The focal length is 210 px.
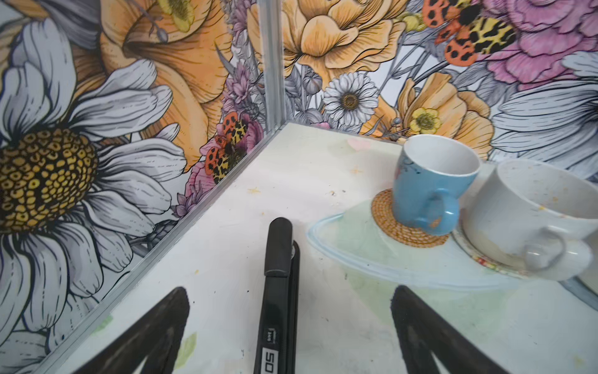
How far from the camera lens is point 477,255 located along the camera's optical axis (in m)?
0.27

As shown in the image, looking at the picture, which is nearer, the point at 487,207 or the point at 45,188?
the point at 45,188

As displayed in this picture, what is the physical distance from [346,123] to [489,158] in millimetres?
313

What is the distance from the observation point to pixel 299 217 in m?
0.33

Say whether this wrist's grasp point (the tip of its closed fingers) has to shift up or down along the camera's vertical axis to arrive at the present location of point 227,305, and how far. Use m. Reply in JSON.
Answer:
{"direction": "down", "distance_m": 0.080}

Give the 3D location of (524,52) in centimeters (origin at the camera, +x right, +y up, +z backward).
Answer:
(38.0, 19.3, -34.1)

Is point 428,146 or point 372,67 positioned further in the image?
point 372,67

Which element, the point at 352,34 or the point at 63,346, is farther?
the point at 352,34

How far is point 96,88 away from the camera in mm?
228

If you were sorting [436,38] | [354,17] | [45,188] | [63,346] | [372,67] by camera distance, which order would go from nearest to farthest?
[45,188], [63,346], [436,38], [354,17], [372,67]

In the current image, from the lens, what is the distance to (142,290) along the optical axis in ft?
0.82

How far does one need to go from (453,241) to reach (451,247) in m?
0.01

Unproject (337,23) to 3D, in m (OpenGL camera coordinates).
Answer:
(0.094, 0.300, -0.429)

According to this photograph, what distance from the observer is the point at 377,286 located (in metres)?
0.25

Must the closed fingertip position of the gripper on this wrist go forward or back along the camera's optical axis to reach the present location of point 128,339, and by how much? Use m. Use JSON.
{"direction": "back", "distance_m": 0.029}

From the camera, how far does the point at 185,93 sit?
0.33 meters

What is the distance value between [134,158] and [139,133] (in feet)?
0.11

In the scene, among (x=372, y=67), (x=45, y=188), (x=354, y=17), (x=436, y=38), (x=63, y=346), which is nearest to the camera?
(x=45, y=188)

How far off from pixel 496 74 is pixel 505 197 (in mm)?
275

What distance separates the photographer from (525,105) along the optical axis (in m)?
0.38

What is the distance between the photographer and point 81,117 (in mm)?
222

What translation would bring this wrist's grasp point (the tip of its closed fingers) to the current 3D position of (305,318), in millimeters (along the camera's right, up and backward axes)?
(15, -87, -131)

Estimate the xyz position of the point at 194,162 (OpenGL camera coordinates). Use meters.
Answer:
(-0.175, 0.030, -0.380)

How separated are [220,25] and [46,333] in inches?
17.95

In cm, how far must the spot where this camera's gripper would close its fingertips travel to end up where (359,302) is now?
18.0

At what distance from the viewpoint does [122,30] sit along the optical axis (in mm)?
237

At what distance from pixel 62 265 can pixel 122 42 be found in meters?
0.25
